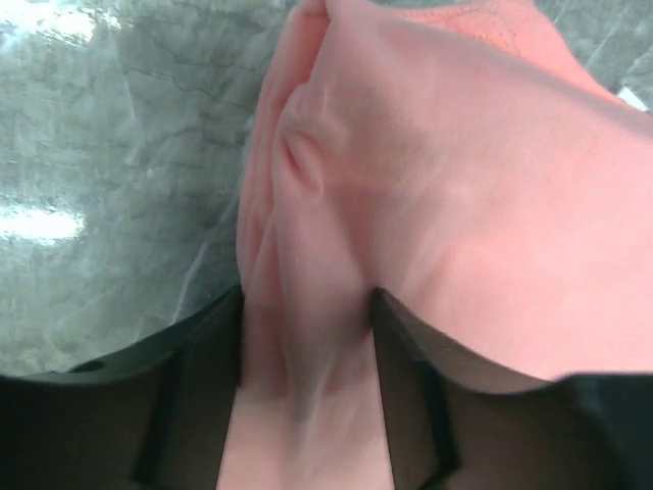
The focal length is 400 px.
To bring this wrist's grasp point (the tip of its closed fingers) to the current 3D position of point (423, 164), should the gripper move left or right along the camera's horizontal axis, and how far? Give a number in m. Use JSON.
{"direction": "right", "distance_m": 0.038}

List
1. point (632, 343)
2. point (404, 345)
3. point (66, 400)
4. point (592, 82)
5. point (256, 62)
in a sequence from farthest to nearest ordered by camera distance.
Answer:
point (632, 343) > point (592, 82) > point (256, 62) > point (404, 345) > point (66, 400)

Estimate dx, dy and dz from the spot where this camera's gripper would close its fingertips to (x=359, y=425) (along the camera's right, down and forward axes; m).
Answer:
(0.020, 0.053, 0.008)

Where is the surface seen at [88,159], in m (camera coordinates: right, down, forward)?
(-0.070, -0.026, 0.117)

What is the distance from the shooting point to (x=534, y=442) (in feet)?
0.135

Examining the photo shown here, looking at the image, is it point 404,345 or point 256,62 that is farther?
point 256,62

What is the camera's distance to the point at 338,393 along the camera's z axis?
0.481 feet

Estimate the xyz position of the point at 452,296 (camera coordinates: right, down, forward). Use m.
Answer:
(0.051, 0.020, 0.160)

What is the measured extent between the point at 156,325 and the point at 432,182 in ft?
0.361

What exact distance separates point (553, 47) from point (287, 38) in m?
0.106

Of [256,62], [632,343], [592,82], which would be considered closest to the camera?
[256,62]

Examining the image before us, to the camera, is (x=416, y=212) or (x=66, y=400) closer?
(x=66, y=400)

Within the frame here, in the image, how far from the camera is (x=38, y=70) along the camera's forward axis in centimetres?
10.5

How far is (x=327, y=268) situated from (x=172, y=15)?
86 mm

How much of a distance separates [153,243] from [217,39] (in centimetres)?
6.7

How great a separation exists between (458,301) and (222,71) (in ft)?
0.398

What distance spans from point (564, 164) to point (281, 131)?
113 mm

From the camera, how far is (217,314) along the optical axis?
11.4cm

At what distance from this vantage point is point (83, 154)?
0.116 m

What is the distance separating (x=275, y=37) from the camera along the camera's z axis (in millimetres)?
123

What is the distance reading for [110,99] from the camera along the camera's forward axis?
0.371 ft

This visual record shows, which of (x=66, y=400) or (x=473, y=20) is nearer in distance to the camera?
(x=66, y=400)

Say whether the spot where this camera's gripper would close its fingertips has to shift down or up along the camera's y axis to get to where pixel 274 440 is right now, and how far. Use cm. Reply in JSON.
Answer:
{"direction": "down", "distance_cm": 5.4}

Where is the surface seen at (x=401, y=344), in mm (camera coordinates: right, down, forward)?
(18, 23, 94)

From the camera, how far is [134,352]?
85 millimetres

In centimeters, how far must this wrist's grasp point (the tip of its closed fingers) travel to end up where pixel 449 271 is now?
5.5

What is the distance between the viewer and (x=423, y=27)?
0.126m
